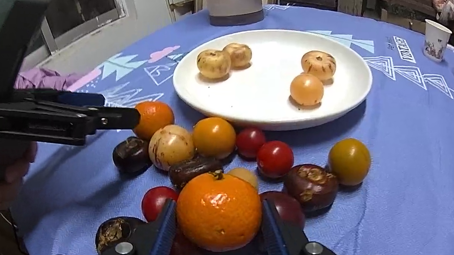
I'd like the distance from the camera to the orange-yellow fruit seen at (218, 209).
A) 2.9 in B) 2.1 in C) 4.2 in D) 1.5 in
C
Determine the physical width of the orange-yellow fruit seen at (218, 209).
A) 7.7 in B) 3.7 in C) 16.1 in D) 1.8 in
D
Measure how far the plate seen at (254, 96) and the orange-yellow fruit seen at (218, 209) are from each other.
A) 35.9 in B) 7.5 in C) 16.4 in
B
